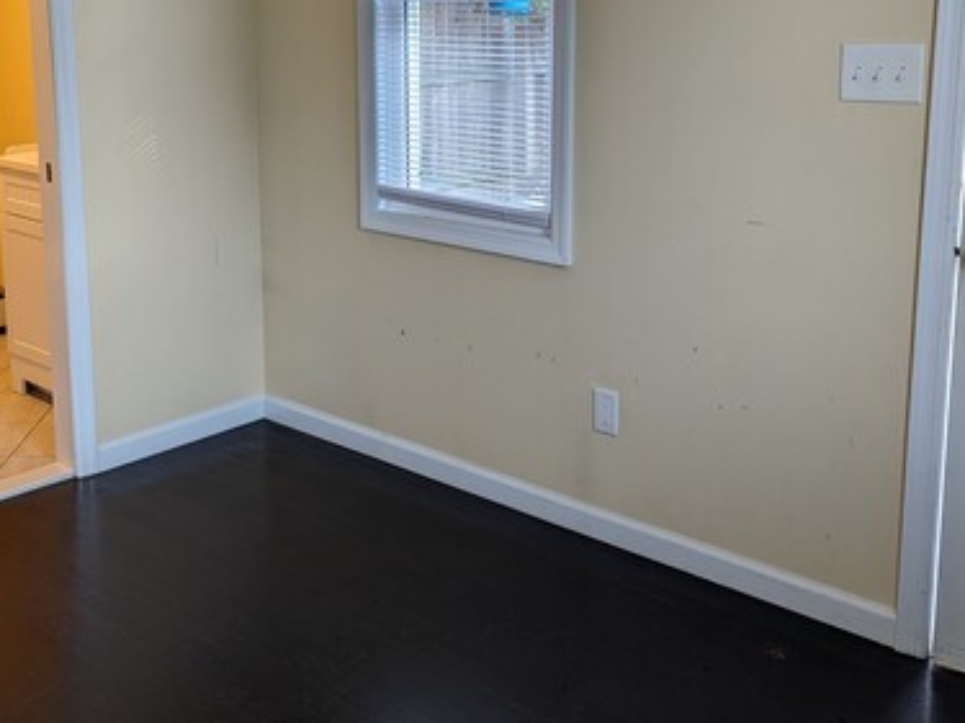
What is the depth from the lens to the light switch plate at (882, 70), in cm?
243.6
